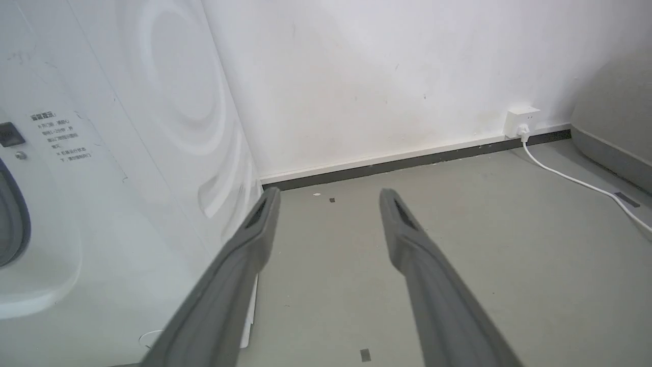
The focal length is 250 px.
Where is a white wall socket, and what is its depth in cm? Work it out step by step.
Position in the image: (521, 115)
Edges: (506, 119), (535, 125)
Size in pixels = √((535 - 506)² + (125 - 119)²) = 30 px
True size ≈ 9.5 cm
Distance = focal length · true size / size in pixels = 250 · 9.5 / 30 = 79.2 cm
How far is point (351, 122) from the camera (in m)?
0.770
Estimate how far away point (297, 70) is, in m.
0.675
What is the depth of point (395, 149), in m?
0.836
